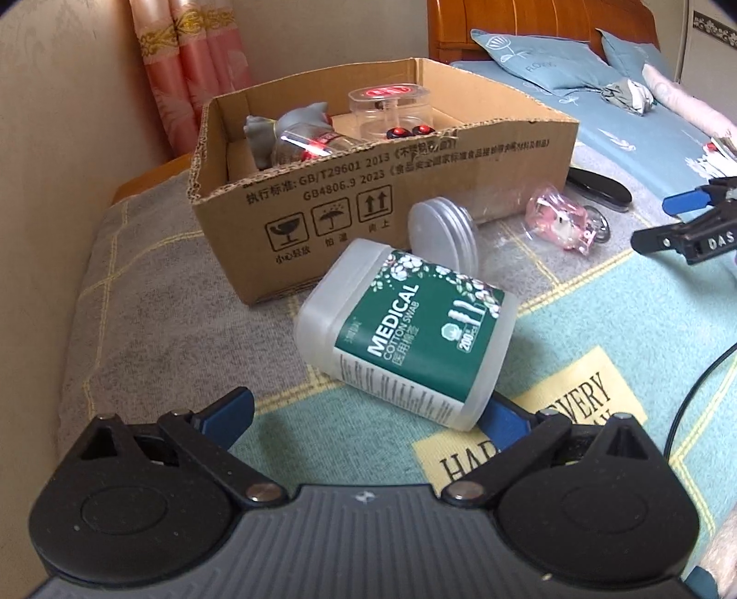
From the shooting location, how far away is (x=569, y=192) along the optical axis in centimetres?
25.3

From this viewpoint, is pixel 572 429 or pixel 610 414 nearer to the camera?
pixel 572 429

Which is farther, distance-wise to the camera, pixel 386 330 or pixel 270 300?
pixel 270 300

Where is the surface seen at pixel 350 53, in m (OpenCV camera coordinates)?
(-0.054, -0.972, 1.039)

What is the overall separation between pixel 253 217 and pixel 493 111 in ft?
0.806

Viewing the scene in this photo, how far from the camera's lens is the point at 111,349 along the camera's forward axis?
0.598 feet

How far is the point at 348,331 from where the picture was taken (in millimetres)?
133

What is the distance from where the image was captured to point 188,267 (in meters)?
0.216

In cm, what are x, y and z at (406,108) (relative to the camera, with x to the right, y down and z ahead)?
(3.7, -17.8, 26.6)

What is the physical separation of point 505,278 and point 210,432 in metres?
0.177

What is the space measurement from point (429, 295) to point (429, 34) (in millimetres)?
1347

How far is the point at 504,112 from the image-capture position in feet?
0.818

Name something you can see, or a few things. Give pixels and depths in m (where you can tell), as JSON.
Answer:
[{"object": "grey figurine", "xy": [306, 117], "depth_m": 0.247}, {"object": "cotton swab container", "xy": [406, 341], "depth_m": 0.128}, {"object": "clear jar", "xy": [445, 231]}, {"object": "cardboard box", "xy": [383, 194], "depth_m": 0.173}, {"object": "blanket-covered counter", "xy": [138, 286], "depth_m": 0.214}, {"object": "black oval case", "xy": [599, 189], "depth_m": 0.237}]

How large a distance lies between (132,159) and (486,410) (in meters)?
0.560

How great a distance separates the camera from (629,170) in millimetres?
518

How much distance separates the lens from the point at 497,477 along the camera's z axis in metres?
0.062

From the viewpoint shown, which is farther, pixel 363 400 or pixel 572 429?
pixel 363 400

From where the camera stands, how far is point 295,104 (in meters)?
0.328
